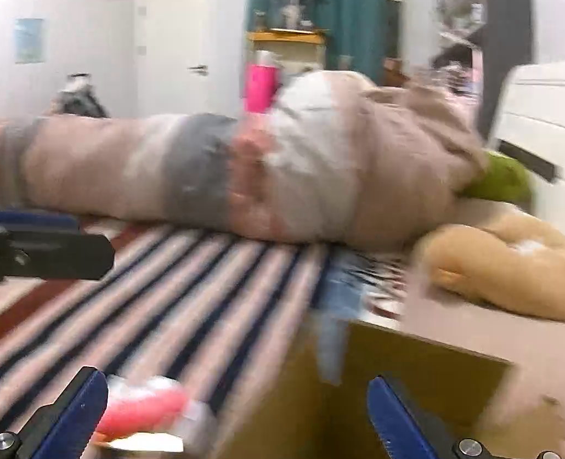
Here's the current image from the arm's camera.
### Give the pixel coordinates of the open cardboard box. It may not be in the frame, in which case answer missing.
(344, 432)

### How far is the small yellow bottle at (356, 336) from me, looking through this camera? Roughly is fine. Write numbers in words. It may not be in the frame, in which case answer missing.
missing

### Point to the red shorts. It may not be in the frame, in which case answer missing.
missing

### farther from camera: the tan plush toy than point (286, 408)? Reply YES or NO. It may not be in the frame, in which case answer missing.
YES

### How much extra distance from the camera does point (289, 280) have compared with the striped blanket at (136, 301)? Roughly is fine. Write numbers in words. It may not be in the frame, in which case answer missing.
Ten centimetres

